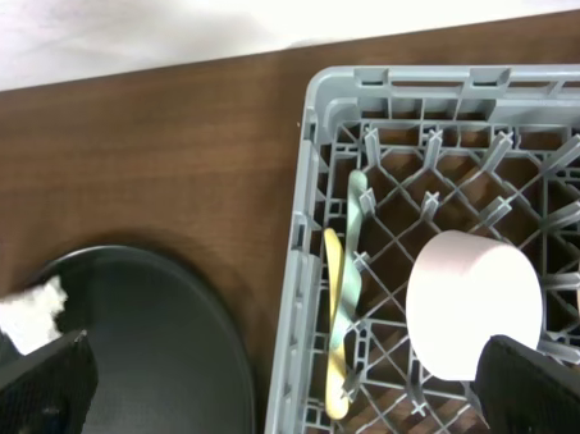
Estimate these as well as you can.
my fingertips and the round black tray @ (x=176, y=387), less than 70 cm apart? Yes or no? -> Yes
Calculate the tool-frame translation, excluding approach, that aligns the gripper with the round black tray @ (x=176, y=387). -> Left: 12.1 cm / down: 29.6 cm
